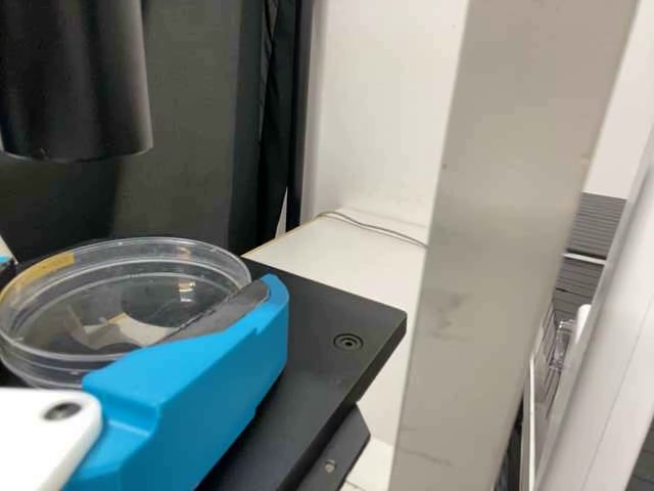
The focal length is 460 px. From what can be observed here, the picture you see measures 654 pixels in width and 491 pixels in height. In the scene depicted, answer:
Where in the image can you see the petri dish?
(122, 306)

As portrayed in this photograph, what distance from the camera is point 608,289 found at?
14.0cm

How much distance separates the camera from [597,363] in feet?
0.458

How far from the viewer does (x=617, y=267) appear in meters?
0.138

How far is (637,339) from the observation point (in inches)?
5.22
